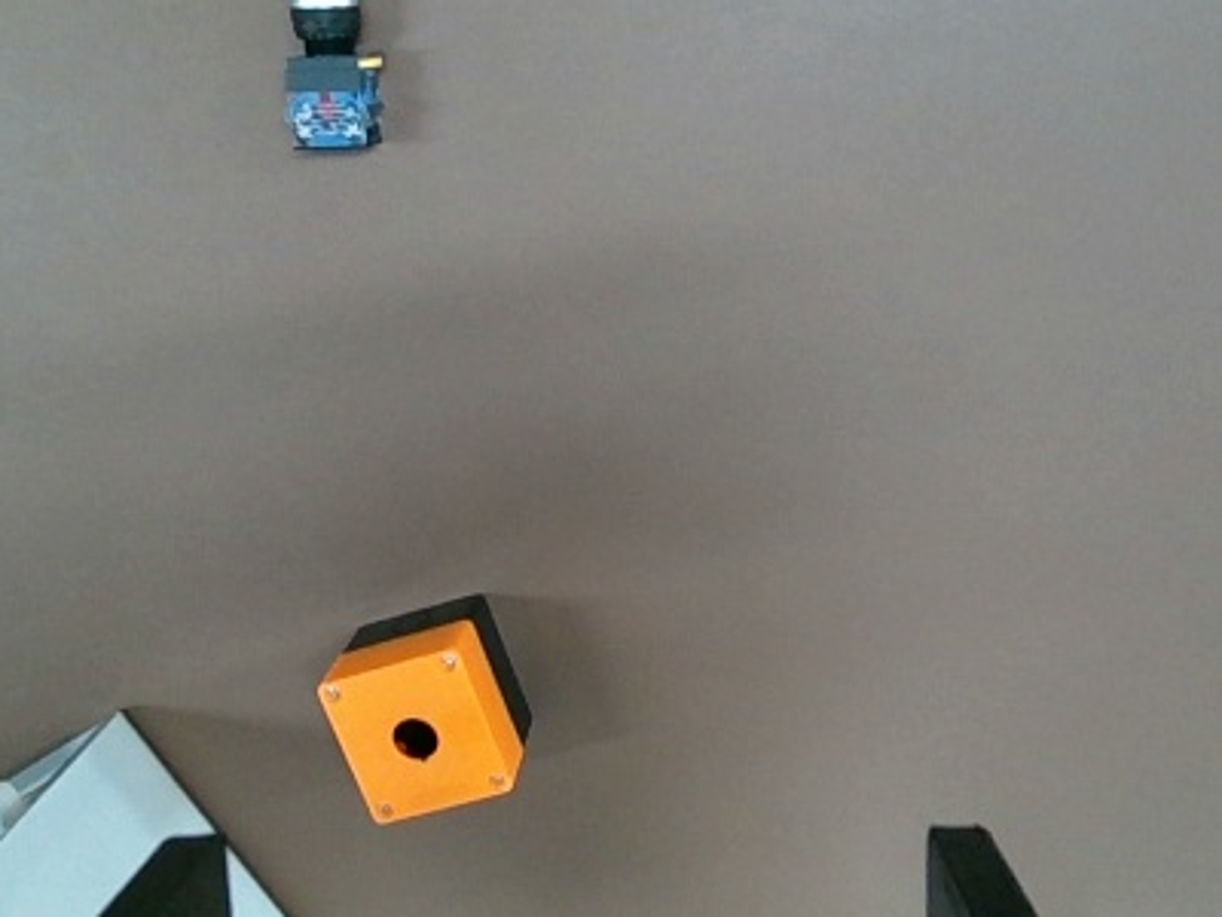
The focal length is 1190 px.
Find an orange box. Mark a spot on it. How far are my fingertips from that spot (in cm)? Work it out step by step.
Where the fingertips would meet: pixel (580, 848), depth: about 16.4 cm
Orange box: pixel (423, 701), depth: about 54.6 cm
Forward = object depth - fingertip depth = 54.6 - 16.4 = 38.2 cm
Right of the fingertips: about -9.8 cm
Down from the fingertips: about 7.1 cm
Straight-line distance = sqrt(forward^2 + right^2 + down^2) = sqrt(38.2^2 + (-9.8)^2 + 7.1^2) = 40.1 cm
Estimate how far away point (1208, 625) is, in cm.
57.6
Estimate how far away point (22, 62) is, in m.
0.54
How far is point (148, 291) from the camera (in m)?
0.56
